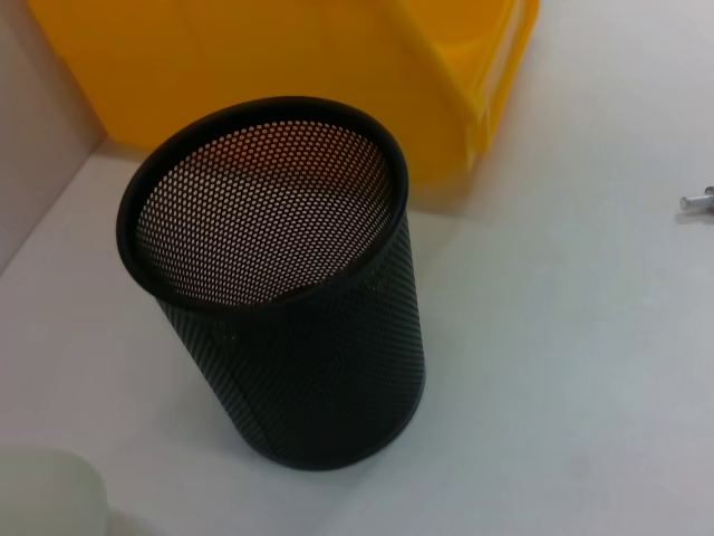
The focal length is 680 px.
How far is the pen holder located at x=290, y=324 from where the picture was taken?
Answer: Approximately 17.4cm.
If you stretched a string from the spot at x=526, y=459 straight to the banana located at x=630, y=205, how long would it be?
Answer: Banana not visible.
